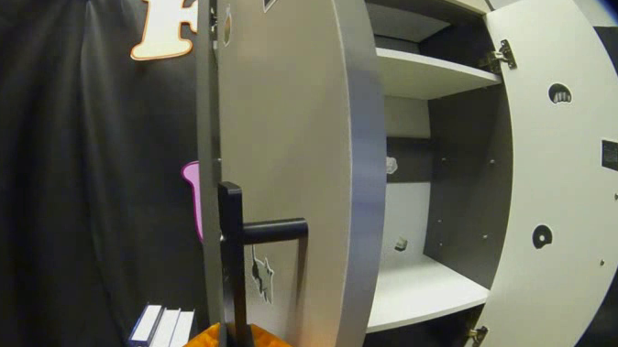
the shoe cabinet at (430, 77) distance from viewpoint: 417 millimetres
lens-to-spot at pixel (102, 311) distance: 560 millimetres
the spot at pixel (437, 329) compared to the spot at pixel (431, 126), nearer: the spot at pixel (437, 329)
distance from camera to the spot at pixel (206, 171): 265 millimetres
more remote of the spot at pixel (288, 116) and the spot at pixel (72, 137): the spot at pixel (72, 137)
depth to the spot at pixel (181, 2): 610 millimetres
